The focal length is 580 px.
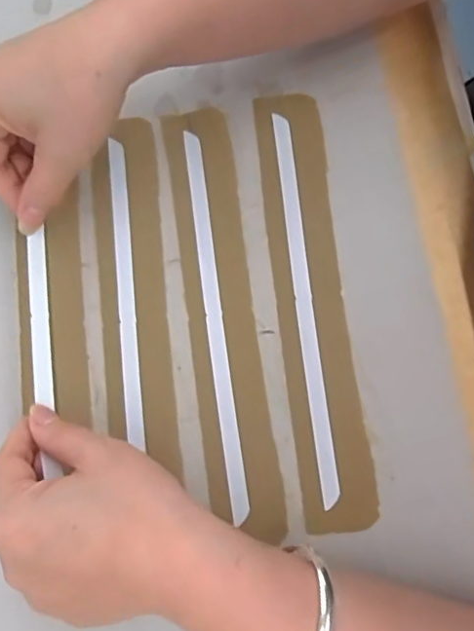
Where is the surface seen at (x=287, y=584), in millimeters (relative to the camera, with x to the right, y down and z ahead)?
(20, 106, 227)

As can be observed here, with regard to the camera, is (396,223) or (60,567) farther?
(396,223)

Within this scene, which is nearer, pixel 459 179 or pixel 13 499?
pixel 13 499

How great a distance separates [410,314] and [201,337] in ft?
0.401

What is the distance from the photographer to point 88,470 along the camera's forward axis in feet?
0.827

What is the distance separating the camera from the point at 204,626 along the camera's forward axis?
232 mm

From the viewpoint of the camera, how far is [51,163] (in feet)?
0.986

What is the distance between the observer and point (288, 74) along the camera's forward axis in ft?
1.231

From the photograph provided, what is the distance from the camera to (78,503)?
0.771 ft

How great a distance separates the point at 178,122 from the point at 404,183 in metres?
0.145

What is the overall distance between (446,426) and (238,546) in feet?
0.496

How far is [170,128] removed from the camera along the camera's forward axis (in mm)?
365

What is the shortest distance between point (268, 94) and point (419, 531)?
0.275 m

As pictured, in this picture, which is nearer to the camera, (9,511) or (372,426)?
(9,511)

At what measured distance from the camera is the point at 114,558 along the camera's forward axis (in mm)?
229

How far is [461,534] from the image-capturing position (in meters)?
0.311

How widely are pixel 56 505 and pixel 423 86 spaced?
0.325 m

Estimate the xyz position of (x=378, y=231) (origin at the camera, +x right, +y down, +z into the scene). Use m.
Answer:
(0.085, -0.050, 0.350)

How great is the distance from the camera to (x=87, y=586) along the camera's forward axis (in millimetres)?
235

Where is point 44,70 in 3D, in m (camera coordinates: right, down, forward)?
(-0.092, -0.117, 0.277)

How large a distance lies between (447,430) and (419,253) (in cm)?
10.4
